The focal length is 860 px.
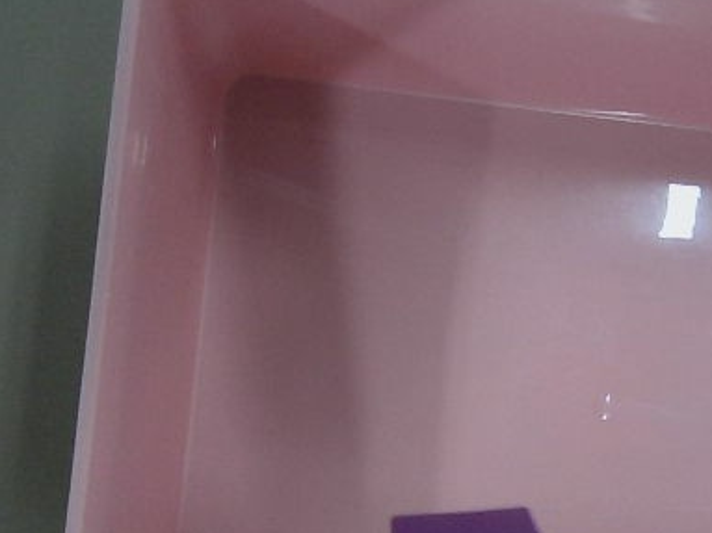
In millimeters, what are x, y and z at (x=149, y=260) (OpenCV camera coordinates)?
(-60, -1, 260)

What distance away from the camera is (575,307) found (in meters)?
0.32

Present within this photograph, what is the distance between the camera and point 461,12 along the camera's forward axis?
0.27 metres

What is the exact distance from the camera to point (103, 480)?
23.3 centimetres

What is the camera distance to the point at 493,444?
1.030ft

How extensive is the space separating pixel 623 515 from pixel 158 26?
0.23 m

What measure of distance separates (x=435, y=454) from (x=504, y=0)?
0.522 ft

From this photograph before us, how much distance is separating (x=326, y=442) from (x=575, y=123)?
152 mm

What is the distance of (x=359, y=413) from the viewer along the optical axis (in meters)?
0.31

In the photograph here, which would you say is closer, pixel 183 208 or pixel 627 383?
pixel 183 208

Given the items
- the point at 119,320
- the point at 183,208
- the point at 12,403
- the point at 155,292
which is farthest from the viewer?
the point at 12,403

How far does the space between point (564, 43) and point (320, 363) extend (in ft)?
0.46

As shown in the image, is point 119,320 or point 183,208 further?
point 183,208

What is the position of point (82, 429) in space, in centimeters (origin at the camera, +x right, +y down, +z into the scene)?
(-6.8, 4.1, 22.3)

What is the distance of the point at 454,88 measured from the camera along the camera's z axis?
1.052 ft

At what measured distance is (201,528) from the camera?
31.0 centimetres

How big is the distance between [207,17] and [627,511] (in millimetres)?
228

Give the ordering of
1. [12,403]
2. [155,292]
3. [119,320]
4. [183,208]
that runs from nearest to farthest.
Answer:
[119,320] → [155,292] → [183,208] → [12,403]

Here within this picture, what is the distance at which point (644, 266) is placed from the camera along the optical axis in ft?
1.06

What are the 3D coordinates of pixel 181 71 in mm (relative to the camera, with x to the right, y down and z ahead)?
(-54, -61, 280)

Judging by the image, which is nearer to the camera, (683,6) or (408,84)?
(683,6)

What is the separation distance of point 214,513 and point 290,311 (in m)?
0.08

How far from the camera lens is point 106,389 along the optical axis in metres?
0.23
